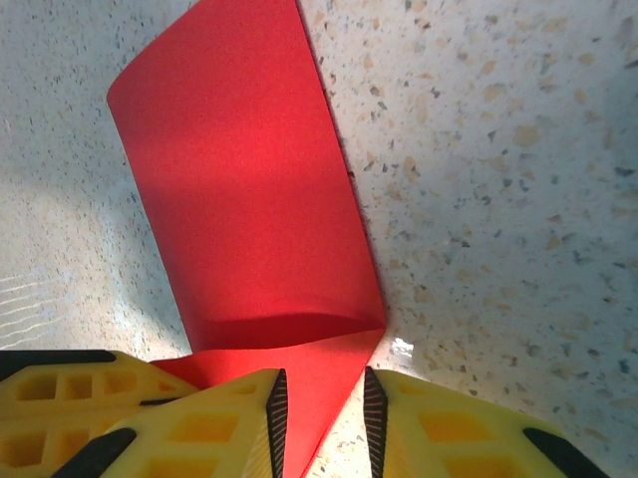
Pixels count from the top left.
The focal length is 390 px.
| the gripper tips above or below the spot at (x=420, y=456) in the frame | above |
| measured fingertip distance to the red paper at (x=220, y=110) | 3.5 in |
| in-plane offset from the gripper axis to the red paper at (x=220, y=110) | left: 1.3 in / up: 2.2 in |
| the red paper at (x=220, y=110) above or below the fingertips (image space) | above |
